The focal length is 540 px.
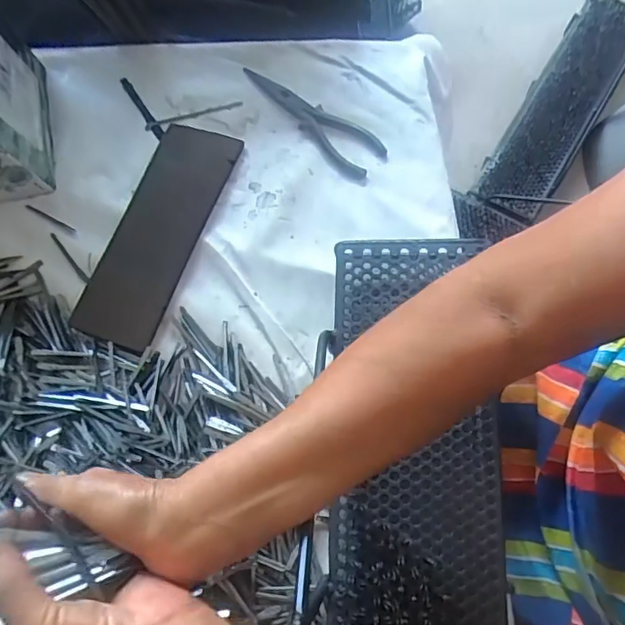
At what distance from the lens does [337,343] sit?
493 mm

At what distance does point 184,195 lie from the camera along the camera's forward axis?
0.619 m

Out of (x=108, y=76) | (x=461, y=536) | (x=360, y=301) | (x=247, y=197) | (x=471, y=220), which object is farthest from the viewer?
(x=471, y=220)

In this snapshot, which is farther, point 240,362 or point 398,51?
point 398,51

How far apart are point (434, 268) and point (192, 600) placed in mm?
346

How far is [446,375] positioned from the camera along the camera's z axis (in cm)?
29.5

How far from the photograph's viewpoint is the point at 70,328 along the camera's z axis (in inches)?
22.88

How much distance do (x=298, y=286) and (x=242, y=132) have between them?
0.203 m

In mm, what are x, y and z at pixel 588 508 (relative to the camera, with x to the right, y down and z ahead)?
(210, 149, 374)

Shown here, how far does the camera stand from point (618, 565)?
0.323 m

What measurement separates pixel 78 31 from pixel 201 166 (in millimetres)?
236

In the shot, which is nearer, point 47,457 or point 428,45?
point 47,457

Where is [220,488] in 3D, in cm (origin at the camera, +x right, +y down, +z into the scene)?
(-5.1, 10.1, 30.5)

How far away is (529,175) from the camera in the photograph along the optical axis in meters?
1.108

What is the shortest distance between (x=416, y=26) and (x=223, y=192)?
97.2 cm

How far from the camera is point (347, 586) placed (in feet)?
1.333

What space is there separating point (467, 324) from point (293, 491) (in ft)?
0.453

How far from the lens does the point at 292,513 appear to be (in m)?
0.309

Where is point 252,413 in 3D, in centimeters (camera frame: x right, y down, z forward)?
(-5.7, 10.0, 52.5)

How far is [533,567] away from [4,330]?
583 mm

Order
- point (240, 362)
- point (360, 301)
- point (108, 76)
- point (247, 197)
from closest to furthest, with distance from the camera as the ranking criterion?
point (360, 301) < point (240, 362) < point (247, 197) < point (108, 76)

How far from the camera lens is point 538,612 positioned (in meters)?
0.466

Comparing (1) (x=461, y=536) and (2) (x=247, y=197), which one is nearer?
(1) (x=461, y=536)
